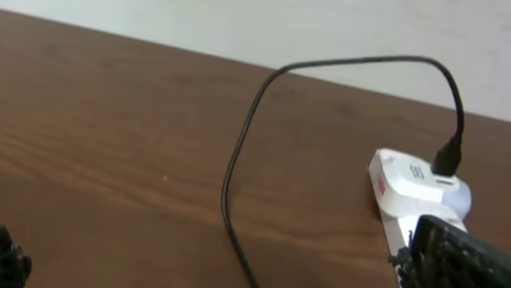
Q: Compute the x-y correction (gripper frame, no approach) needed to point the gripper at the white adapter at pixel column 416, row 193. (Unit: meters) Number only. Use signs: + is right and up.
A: [0.172, -0.119]
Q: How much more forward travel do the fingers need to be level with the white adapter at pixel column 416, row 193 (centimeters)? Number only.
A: 19.3
